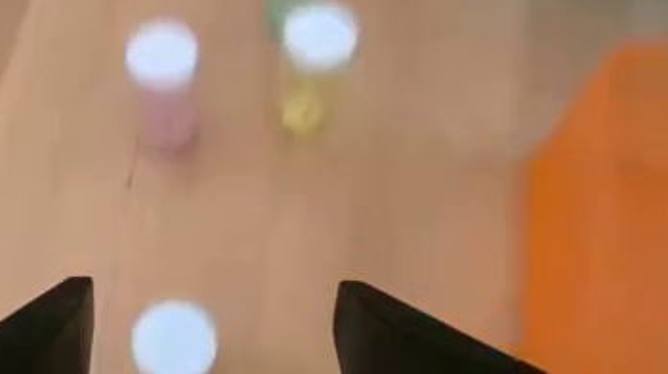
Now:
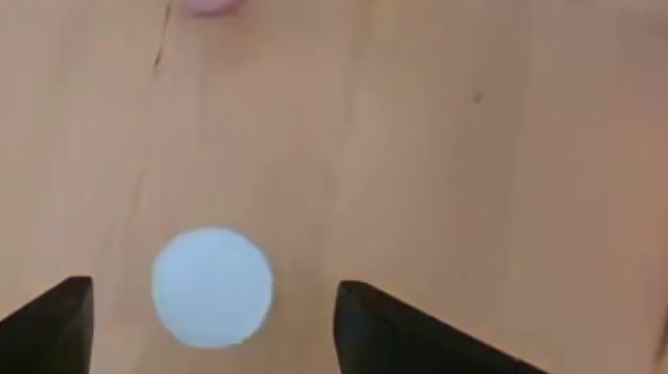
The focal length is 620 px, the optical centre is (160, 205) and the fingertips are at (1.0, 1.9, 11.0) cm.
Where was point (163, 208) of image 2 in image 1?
[135, 291]
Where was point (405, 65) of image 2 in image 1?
[313, 191]
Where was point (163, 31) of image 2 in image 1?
[132, 163]
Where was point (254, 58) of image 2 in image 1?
[202, 184]
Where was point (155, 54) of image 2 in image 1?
[126, 180]
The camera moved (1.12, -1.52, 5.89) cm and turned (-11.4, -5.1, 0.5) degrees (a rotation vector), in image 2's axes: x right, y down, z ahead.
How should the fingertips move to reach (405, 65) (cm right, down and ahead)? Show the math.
Match in image 1: (313, 191)
Lens distortion: small
Without the rotation = (313, 191) rotated by (11.4, 5.1, -0.5) degrees = (377, 61)
Shift in x = 377 − 405 = -28 px
Pixels from centre = 377 − 160 = 217 px
Depth = (focal length × move right − pixels from centre × move ahead) / shift = (620 × 1.12 − 217 × 5.89) / (-28) = (694.4 − 1278.13) / (-28) = -583.73 / (-28) = 20.8 cm
Right of the camera = (x − centre x) × depth / focal length = (405 − 160) × 20.8 / 620 = 8.2 cm
Down from the camera = (y − centre y) × depth / focal length = (65 − 205) × 20.8 / 620 = -4.7 cm
Offset = (right, down, depth) − fingertips = (8.2, -4.7, 20.8) − (1.0, 1.9, 11.0) = (7.2, -6.6, 9.8) cm
Between the fingers? no
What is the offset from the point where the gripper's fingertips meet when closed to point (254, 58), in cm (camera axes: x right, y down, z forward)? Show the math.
Match in image 1: (202, 184)
Lens distortion: small
Without the rotation = (202, 184) rotated by (11.4, 5.1, -0.5) degrees = (259, 56)
Shift in x = 259 − 254 = 5 px, too small to triangulate
Depth by eye ≈ 20.8 cm
Right of the camera = (x − centre x) × depth / focal length = (254 − 160) × 20.8 / 620 = 3.2 cm
Down from the camera = (y − centre y) × depth / focal length = (58 − 205) × 20.8 / 620 = -4.9 cm
Offset = (right, down, depth) − fingertips = (3.2, -4.9, 20.8) − (1.0, 1.9, 11.0) = (2.2, -6.8, 9.8) cm
Between the fingers? no
